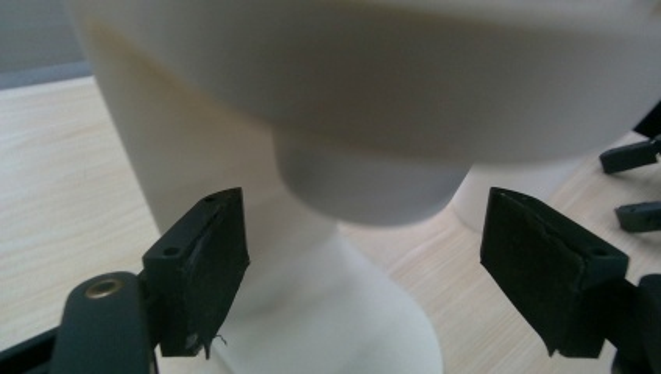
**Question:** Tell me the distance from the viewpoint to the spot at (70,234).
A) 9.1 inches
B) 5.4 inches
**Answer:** A)

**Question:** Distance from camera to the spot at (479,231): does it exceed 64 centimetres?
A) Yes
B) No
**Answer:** B)

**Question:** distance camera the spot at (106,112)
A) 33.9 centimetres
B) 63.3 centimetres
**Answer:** A)

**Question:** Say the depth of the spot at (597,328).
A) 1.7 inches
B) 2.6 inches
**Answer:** B)

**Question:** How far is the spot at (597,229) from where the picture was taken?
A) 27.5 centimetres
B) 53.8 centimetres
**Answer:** A)

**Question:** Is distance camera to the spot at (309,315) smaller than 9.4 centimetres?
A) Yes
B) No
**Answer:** B)

